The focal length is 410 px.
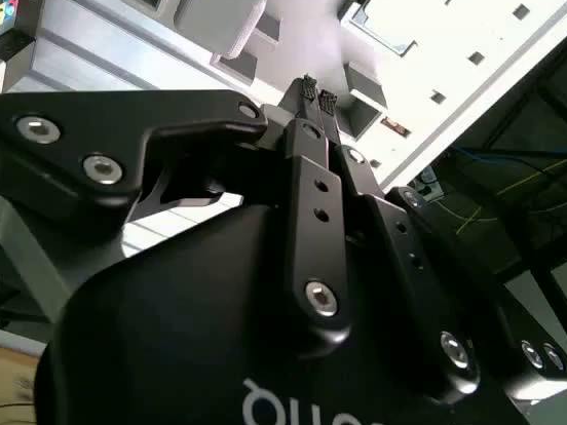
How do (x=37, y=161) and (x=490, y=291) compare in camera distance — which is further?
(x=490, y=291)

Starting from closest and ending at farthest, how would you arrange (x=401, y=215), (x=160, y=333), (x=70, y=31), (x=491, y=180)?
(x=160, y=333), (x=401, y=215), (x=70, y=31), (x=491, y=180)

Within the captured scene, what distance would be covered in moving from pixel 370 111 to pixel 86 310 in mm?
282

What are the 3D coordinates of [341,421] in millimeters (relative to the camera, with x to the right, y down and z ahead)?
(9, 34, 67)

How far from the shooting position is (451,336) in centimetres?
8.2

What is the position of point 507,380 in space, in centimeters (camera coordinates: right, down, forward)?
(4.9, 3.7, 9.1)

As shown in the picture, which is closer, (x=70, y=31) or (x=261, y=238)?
(x=261, y=238)

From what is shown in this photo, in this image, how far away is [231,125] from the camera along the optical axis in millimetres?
111

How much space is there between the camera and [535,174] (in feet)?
4.485

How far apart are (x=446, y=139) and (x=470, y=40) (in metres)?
0.086

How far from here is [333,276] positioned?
0.262ft

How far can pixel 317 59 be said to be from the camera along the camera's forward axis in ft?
1.006

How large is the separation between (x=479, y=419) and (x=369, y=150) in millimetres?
310

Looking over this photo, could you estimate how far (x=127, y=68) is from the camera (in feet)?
1.026

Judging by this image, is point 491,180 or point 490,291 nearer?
point 490,291

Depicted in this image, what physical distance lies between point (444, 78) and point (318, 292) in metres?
0.302

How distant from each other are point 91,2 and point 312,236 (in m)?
0.288

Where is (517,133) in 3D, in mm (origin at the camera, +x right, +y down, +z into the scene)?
(720, -243, 1256)

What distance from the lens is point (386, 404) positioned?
73 millimetres

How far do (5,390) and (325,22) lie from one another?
116.0 cm

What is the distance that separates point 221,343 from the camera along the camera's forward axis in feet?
0.214

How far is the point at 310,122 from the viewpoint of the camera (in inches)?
5.25

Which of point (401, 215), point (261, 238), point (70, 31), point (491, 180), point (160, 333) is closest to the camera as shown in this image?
point (160, 333)
